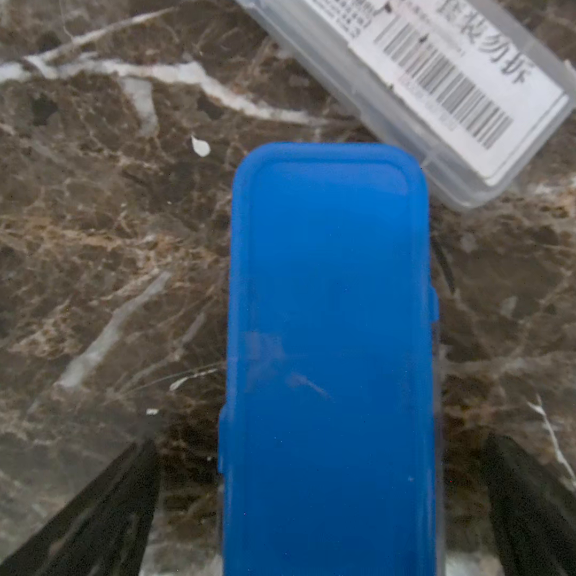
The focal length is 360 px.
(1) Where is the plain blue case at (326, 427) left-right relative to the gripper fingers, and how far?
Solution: Right 0.001 metres.
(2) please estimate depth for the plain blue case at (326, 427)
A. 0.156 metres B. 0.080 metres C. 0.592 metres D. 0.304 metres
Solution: B
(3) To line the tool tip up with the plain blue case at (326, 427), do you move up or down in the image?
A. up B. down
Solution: A
